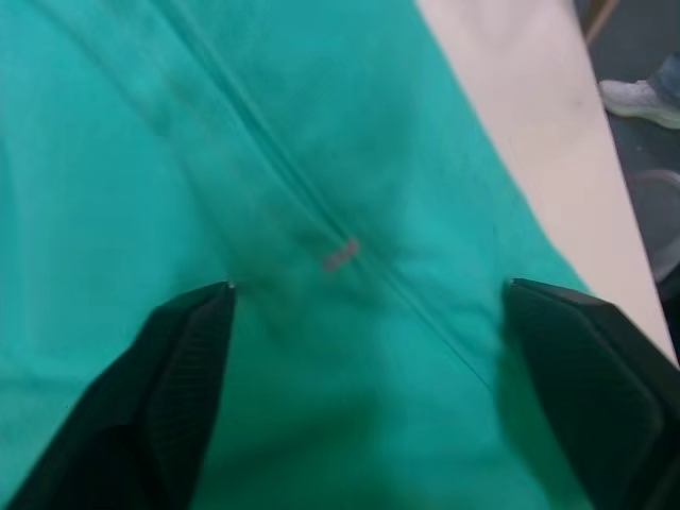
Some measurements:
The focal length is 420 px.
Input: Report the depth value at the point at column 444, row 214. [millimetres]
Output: 101mm.
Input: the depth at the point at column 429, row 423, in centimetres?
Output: 9.4cm.
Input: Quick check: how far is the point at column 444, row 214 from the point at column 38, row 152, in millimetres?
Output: 95mm.
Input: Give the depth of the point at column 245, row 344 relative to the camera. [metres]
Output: 0.095m.
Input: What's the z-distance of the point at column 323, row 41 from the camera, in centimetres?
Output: 9.8cm.
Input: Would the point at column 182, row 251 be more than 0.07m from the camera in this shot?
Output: Yep.
